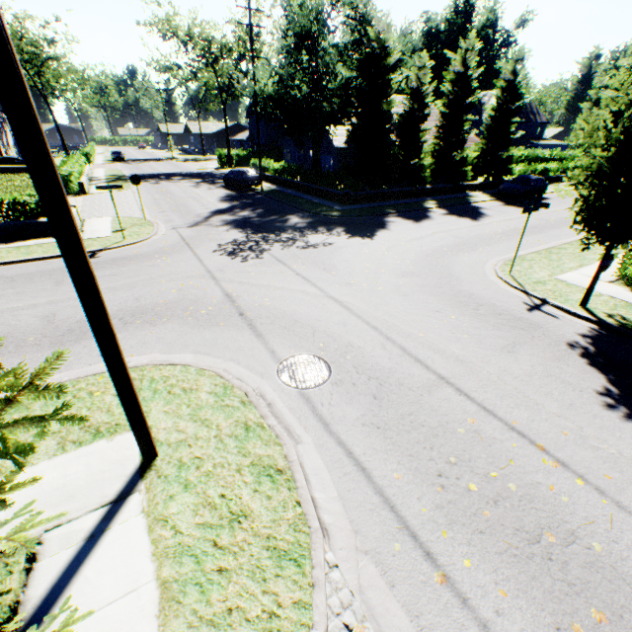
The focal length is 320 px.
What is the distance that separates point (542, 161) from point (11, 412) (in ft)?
174

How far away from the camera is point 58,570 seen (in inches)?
137

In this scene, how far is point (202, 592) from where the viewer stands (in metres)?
3.33

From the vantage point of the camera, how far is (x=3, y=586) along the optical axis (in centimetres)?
336

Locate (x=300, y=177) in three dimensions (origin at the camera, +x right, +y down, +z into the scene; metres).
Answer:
(-1.32, -12.01, 27.34)

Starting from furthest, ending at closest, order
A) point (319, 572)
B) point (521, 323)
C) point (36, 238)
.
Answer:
point (36, 238), point (521, 323), point (319, 572)

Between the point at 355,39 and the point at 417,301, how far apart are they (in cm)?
2346

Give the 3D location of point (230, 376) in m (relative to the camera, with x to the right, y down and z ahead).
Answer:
(-1.70, 1.21, 6.30)

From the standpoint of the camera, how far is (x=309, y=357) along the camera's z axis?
6996mm

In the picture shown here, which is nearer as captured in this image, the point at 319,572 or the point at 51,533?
the point at 319,572

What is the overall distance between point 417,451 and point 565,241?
15.9 metres

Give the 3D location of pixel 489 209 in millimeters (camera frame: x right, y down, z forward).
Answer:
(11946, -7317, 21781)

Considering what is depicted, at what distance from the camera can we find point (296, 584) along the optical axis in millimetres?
3402

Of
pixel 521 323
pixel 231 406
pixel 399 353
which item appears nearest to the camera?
pixel 231 406

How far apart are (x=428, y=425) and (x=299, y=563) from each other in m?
2.95

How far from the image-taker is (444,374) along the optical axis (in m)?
6.59

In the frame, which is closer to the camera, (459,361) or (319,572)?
(319,572)

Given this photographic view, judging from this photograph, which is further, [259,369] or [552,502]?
[259,369]

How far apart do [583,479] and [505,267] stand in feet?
29.5

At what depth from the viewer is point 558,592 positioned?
3.43 metres

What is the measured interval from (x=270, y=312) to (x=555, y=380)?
265 inches

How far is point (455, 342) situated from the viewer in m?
7.63

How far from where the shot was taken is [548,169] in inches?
1339
